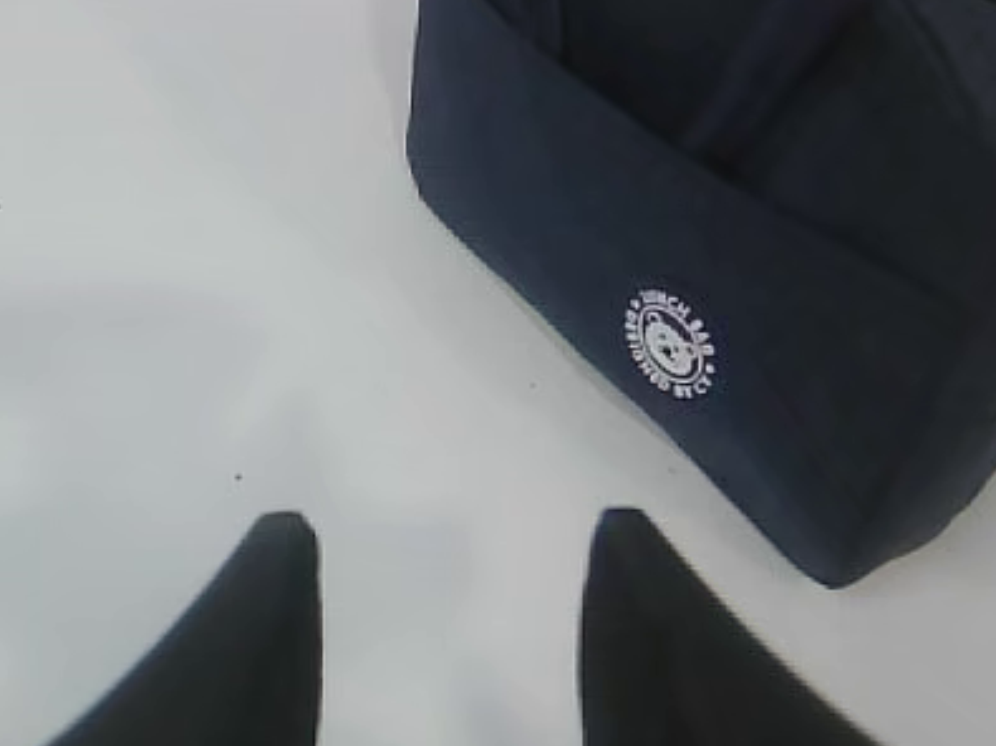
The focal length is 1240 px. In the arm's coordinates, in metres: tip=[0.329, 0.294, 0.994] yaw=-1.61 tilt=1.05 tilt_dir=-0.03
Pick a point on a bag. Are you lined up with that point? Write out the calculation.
Bag: pixel (805, 137)
Going straight down, the gripper lands: below the picture
Offset right in the picture ≈ 0.088 m
Offset up in the picture ≈ 0.169 m
Picture right, in the arm's axes = (cos(yaw), sin(yaw)) = (cos(-1.61), sin(-1.61)) = (-0.039, -0.999)
Picture up, in the arm's axes = (-sin(yaw), cos(yaw)) = (0.999, -0.039)
Move = offset right × picture right + offset up × picture up = 0.088 × (-0.039, -0.999) + 0.169 × (0.999, -0.039) = (0.165, -0.095) m
Target = tip + move = (0.329, 0.294) + (0.165, -0.095) = (0.494, 0.199) m
Distance to move = √(0.165² + (-0.095)²) = 0.190 m
Lined up (within 0.02 m)? 0.190 ≥ 0.02, so no
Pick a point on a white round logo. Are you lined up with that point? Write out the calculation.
White round logo: pixel (671, 344)
Going straight down, the gripper lands: below the picture
Offset right in the picture ≈ 0.068 m
Offset up in the picture ≈ 0.164 m
Picture right, in the arm's axes = (cos(yaw), sin(yaw)) = (cos(-1.61), sin(-1.61)) = (-0.039, -0.999)
Picture up, in the arm's axes = (-sin(yaw), cos(yaw)) = (0.999, -0.039)
Move = offset right × picture right + offset up × picture up = 0.068 × (-0.039, -0.999) + 0.164 × (0.999, -0.039) = (0.161, -0.074) m
Target = tip + move = (0.329, 0.294) + (0.161, -0.074) = (0.490, 0.220) m
Distance to move = √(0.161² + (-0.074)²) = 0.177 m
Lined up (within 0.02 m)? 0.177 ≥ 0.02, so no
